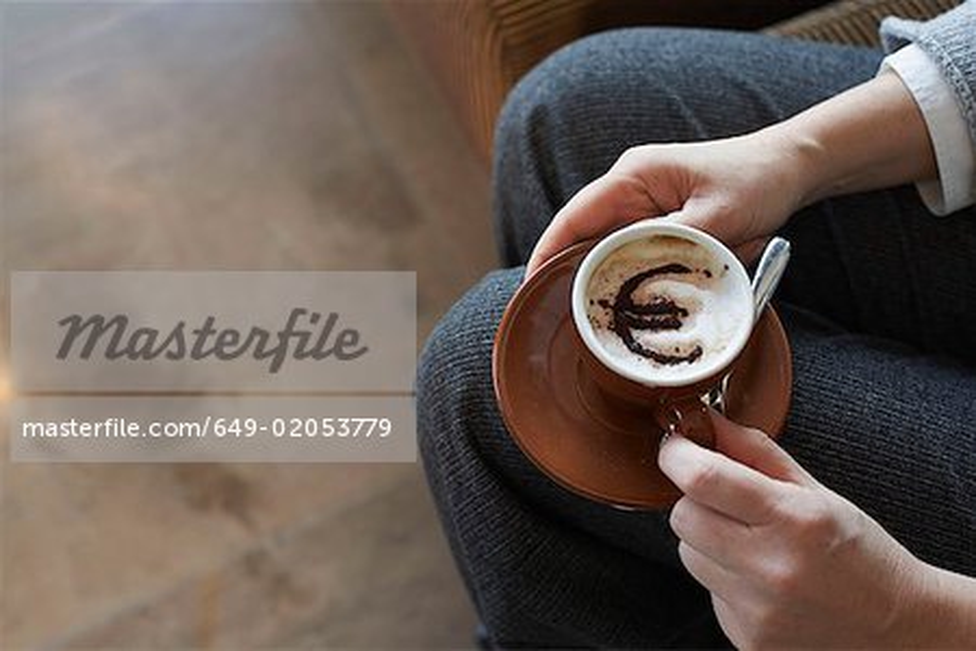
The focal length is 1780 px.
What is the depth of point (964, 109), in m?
0.942
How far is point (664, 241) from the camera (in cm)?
85.3
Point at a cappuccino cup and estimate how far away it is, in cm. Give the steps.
Location: (662, 320)
Edges: (643, 222), (688, 437)
Size in the image = √((688 - 643)² + (437 - 222)²) = 220 px
Physical size ≈ 10.4 cm
Distance from the camera = focal length × physical size / size in the image = 1780 × 10.4 / 220 = 84.1 cm
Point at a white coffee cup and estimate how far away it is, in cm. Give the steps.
Location: (723, 294)
Edges: (575, 276), (751, 328)
Size in the image = √((751 - 575)² + (328 - 276)²) = 184 px
Physical size ≈ 8.6 cm
Distance from the camera = focal length × physical size / size in the image = 1780 × 8.6 / 184 = 83.2 cm
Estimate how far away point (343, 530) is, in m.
1.299
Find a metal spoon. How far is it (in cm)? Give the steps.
Location: (760, 298)
Edges: (714, 406), (784, 239)
Size in the image = √((784 - 714)² + (406 - 239)²) = 181 px
Physical size ≈ 8.8 cm
Distance from the camera = focal length × physical size / size in the image = 1780 × 8.8 / 181 = 86.5 cm
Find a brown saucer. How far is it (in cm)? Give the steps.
Location: (595, 417)
Edges: (493, 374), (781, 428)
Size in the image = √((781 - 493)² + (428 - 374)²) = 293 px
Physical size ≈ 14.5 cm
Distance from the camera = focal length × physical size / size in the image = 1780 × 14.5 / 293 = 88.1 cm
